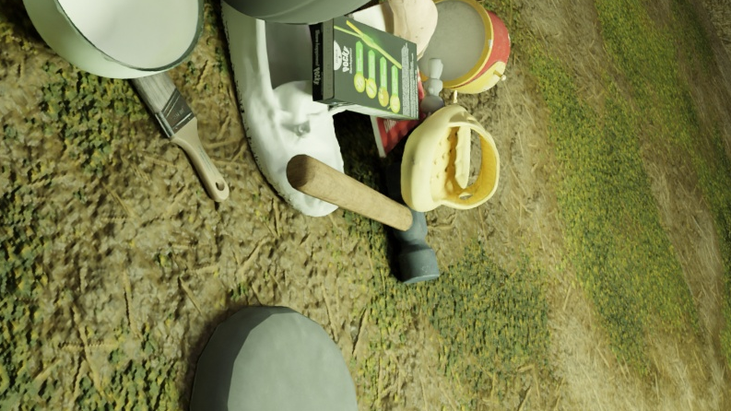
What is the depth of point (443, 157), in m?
0.88
